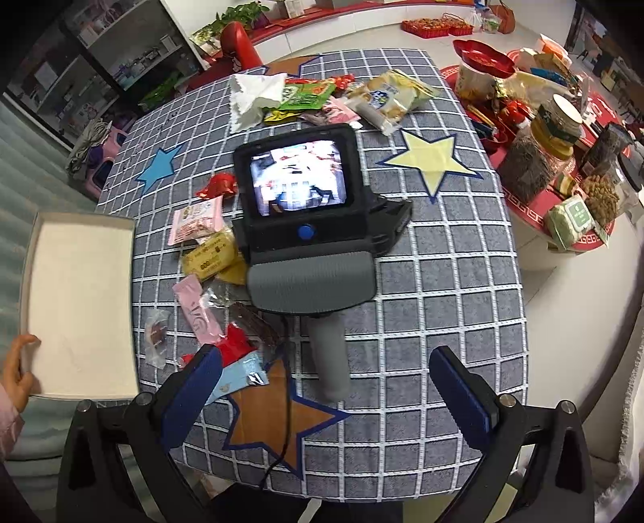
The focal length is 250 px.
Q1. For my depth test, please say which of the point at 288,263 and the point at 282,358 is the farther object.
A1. The point at 282,358.

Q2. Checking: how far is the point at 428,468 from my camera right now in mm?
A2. 188mm.

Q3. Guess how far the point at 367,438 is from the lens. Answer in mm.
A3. 211mm.

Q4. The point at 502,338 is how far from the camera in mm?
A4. 211mm.

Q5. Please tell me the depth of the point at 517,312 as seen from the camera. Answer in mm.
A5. 215mm.

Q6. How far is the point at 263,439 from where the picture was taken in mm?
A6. 224mm.

